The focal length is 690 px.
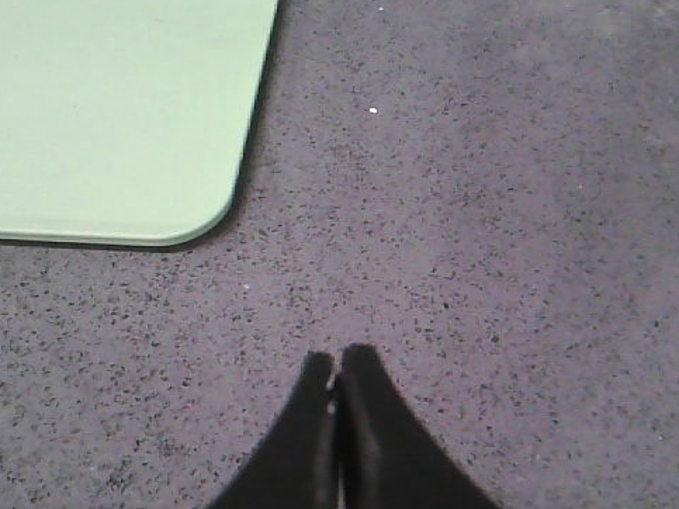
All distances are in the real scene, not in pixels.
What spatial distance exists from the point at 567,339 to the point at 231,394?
0.489ft

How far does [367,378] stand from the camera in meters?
0.102

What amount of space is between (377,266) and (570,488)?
126mm

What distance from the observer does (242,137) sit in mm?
379

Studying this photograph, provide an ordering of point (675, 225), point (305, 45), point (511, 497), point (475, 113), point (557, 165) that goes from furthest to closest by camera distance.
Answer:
point (305, 45) > point (475, 113) > point (557, 165) > point (675, 225) > point (511, 497)

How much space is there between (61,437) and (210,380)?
0.204 feet

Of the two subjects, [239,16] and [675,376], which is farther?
[239,16]

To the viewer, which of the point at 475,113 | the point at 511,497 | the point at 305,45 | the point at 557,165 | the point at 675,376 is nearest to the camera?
the point at 511,497

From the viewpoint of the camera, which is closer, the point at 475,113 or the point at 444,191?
the point at 444,191

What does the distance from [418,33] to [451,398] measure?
0.266 m

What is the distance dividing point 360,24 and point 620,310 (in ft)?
0.853

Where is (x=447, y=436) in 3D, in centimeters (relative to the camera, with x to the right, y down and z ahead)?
(4.3, 7.3, 28.4)

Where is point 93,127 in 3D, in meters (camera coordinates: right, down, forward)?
(-0.143, -0.074, 0.399)

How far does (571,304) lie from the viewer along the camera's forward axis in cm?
32.3

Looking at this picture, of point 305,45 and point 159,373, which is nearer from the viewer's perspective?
point 159,373

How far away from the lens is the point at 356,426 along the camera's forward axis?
89 mm

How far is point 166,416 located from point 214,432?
2.2 centimetres

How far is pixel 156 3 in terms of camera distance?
1.574 ft

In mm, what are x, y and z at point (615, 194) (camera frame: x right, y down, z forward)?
(145, -32, 366)

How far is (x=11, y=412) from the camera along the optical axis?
11.50 inches

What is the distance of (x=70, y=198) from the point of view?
363 mm

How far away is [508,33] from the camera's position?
459 millimetres

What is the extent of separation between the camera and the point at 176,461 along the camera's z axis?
0.279m
